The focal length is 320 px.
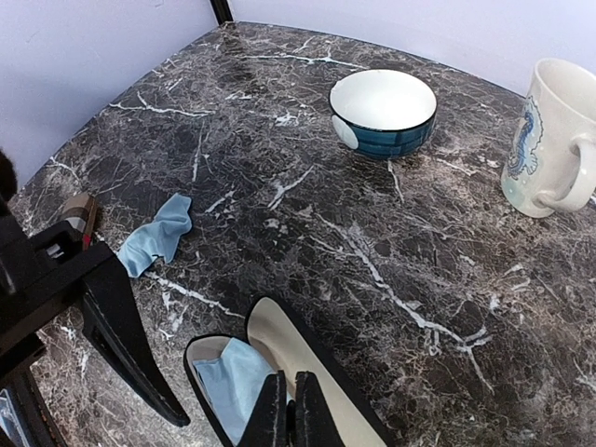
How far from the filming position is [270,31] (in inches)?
22.73

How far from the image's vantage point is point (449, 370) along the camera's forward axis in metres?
0.21

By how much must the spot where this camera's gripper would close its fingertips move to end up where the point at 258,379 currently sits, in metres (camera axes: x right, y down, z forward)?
(-0.023, 0.062, 0.122)

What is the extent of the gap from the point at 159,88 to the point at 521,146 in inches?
22.58

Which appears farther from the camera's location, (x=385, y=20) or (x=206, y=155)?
(x=385, y=20)

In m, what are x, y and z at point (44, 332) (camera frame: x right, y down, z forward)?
(-0.300, 0.133, 0.296)

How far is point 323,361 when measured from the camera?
0.638 feet

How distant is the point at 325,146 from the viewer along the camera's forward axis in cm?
36.4

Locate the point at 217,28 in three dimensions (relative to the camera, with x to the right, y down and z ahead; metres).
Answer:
(-0.171, -0.467, 0.652)

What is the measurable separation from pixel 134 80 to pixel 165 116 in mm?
253

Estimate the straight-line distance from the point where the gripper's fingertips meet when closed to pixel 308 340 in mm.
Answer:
114

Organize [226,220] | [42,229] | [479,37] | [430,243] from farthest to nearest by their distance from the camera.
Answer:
1. [42,229]
2. [479,37]
3. [226,220]
4. [430,243]

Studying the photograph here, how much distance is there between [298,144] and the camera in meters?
0.37

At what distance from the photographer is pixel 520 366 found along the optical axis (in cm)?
19.9

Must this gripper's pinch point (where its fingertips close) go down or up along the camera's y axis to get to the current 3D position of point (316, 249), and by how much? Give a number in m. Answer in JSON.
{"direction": "up", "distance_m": 0.029}

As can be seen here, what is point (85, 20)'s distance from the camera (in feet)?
1.50

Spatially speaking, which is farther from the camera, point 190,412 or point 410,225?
point 410,225

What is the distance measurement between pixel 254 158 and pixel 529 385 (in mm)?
368

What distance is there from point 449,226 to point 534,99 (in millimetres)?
143

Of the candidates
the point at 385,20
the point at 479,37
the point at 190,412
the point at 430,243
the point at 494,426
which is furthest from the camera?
the point at 385,20

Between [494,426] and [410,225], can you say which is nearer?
[494,426]

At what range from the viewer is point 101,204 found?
1.278 ft

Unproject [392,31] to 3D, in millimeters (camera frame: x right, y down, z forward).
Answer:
(180, -336, 467)

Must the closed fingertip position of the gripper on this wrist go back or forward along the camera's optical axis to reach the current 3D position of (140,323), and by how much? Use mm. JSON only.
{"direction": "forward", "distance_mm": 26}

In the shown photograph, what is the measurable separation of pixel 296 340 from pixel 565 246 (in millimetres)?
283

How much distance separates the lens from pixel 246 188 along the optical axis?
0.35 metres

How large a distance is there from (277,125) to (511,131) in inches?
12.10
